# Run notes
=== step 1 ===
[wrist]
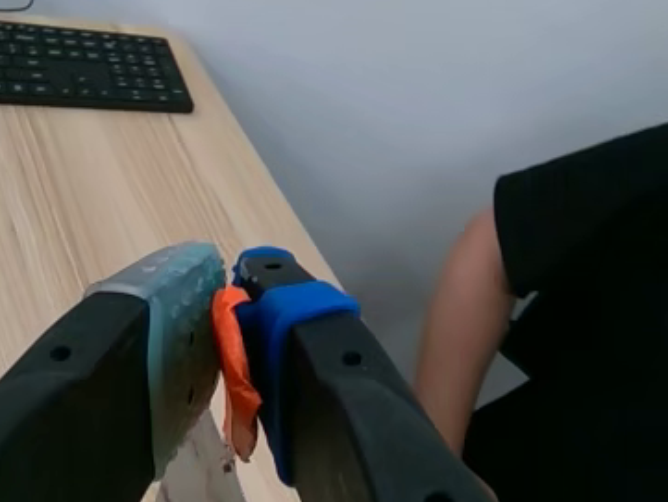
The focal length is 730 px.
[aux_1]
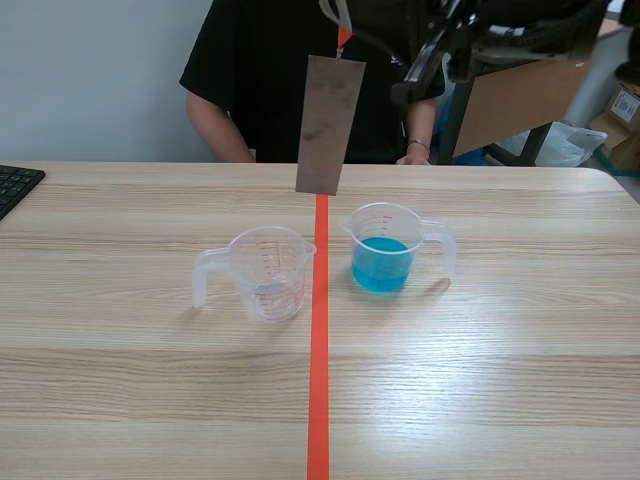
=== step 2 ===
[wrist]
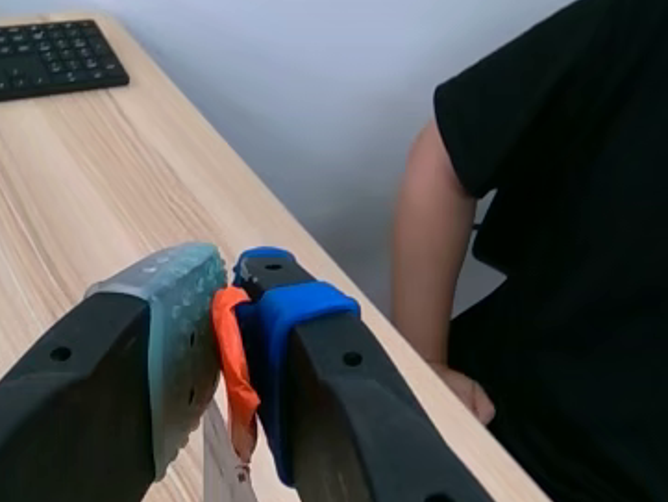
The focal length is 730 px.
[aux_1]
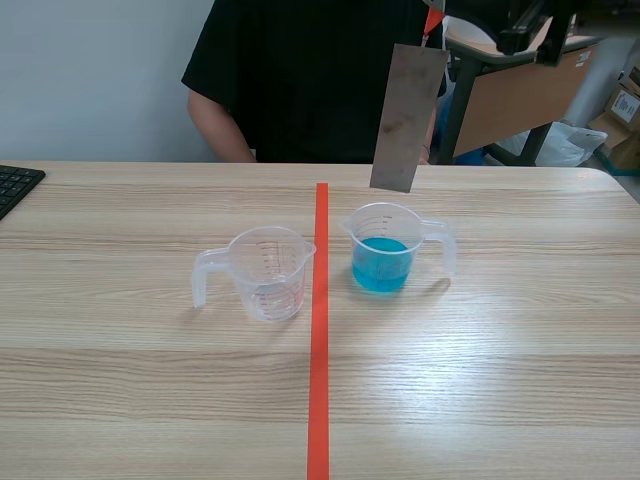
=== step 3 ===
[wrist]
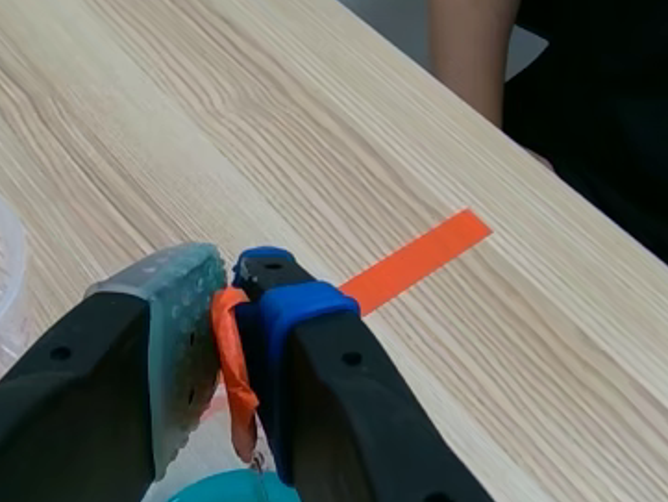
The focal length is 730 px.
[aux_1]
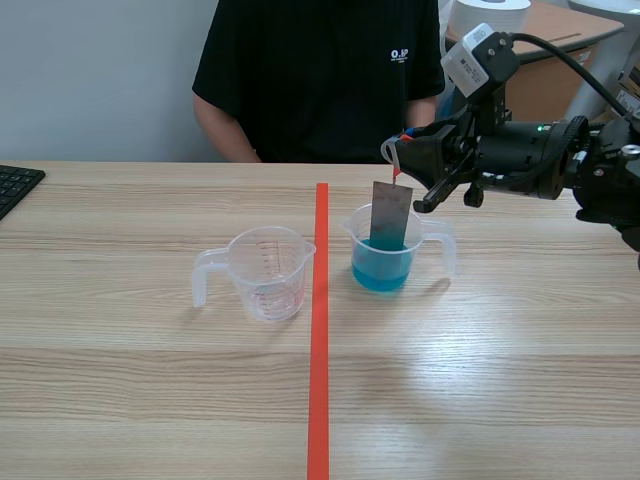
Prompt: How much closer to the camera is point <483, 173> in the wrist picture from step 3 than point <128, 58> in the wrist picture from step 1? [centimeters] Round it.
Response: 32 centimetres

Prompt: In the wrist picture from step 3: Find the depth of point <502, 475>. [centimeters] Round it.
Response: 31 centimetres

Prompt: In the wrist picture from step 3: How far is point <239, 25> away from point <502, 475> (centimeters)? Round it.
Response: 32 centimetres

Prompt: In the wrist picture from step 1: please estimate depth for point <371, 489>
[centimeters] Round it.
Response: 7 centimetres

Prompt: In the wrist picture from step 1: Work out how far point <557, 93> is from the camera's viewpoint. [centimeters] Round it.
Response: 80 centimetres

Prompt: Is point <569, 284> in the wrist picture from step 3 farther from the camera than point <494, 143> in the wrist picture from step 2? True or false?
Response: false

